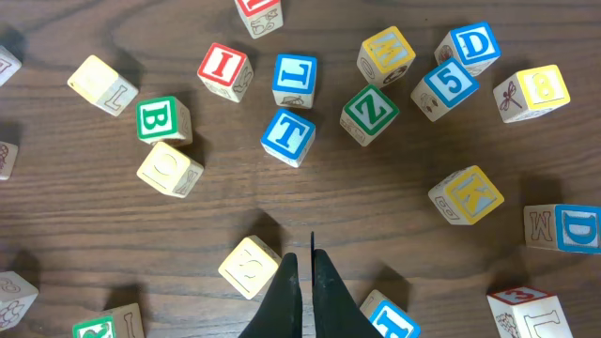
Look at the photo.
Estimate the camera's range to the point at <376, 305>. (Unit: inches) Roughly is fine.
Its depth is about 8 inches.
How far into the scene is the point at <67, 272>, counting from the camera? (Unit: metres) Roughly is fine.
It's roughly 0.24 metres from the lens.
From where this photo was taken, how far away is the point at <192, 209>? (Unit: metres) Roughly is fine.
I'd estimate 0.24 metres.
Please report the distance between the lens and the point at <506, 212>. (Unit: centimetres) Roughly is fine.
Maybe 23 centimetres.
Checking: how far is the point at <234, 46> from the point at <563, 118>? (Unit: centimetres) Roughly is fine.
roughly 28 centimetres
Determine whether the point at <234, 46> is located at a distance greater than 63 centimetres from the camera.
nope
